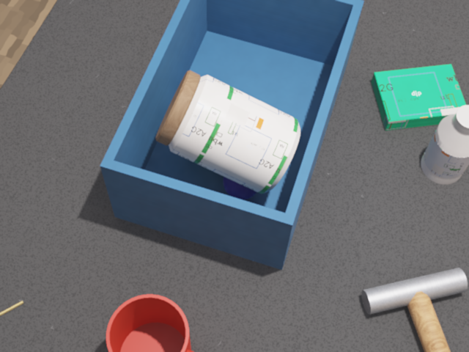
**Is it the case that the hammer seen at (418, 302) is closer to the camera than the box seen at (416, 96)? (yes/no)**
yes

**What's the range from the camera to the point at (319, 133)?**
approximately 72.9 cm

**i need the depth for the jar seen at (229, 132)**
approximately 69.5 cm

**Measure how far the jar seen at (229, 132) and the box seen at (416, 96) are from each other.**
approximately 29.7 cm

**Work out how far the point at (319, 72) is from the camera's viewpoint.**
approximately 91.2 cm

